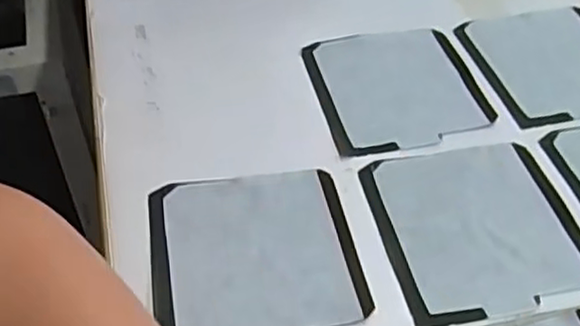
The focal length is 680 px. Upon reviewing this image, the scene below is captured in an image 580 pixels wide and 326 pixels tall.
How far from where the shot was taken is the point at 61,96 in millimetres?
757

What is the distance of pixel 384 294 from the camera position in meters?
0.407

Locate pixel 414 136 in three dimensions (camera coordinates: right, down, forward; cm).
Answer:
(9.0, -1.9, 50.1)

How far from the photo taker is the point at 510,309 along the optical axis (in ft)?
1.332

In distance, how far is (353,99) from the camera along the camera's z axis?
1.740 ft

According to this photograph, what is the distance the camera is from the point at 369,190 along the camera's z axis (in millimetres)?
474

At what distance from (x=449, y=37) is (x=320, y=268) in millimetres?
270

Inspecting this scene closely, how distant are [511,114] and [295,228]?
200mm

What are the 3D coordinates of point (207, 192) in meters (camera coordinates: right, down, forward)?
(-0.056, 0.020, 0.464)

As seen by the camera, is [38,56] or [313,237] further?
[38,56]

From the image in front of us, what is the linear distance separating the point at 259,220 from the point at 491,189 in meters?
0.161

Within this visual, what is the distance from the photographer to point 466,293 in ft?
1.355

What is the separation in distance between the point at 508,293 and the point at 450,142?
0.129m

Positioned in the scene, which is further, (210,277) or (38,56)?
(38,56)

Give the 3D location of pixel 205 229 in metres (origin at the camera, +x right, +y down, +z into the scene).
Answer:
(-0.055, 0.043, 0.442)

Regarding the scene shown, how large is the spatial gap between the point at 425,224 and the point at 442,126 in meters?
0.092

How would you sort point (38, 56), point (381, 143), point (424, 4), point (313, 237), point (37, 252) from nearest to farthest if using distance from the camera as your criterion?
1. point (37, 252)
2. point (313, 237)
3. point (381, 143)
4. point (424, 4)
5. point (38, 56)

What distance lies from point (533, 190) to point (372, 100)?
0.443ft

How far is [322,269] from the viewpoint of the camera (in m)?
0.419

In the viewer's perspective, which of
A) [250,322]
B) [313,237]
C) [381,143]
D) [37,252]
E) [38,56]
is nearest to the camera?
[37,252]

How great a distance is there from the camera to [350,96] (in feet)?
1.750

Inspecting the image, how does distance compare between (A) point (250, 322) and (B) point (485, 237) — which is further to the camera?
(B) point (485, 237)

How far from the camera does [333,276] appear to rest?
1.362ft
